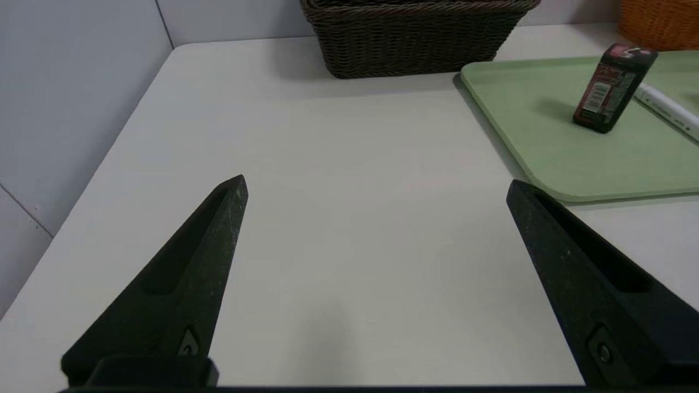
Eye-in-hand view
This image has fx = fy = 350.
- What's the distance from my viewpoint to point (608, 342)? Tell me briefly.
- Somewhere near 3.0 inches.
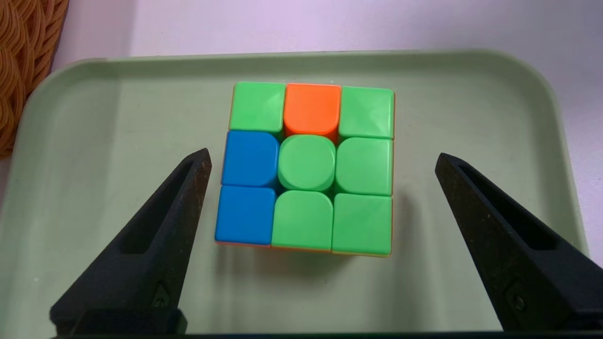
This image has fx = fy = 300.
- What's the distance from my viewpoint to point (455, 301)? Tell me briefly.
- Somewhere near 5.4 inches.
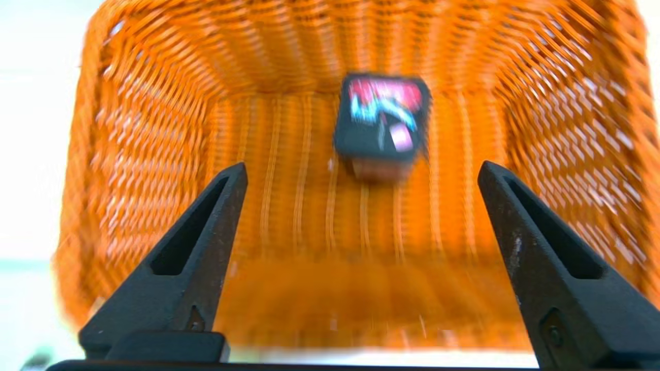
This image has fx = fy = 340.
- What's the distance from my viewpoint to point (94, 269)? Tell me briefly.
- Somewhere near 7.1 inches.
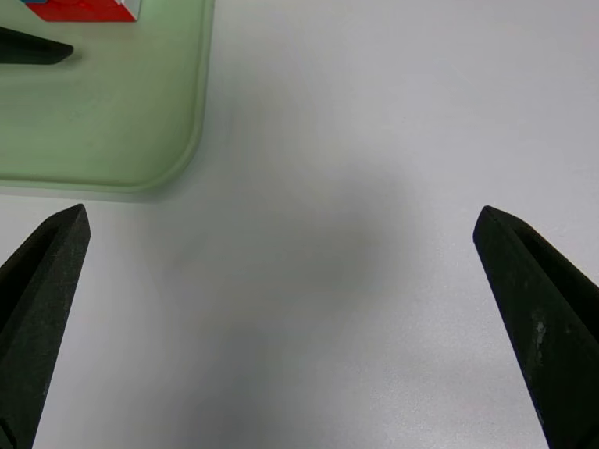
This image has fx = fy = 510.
- What's the distance from my viewpoint to point (529, 169)? Tell me briefly.
- Somewhere near 9.1 inches.
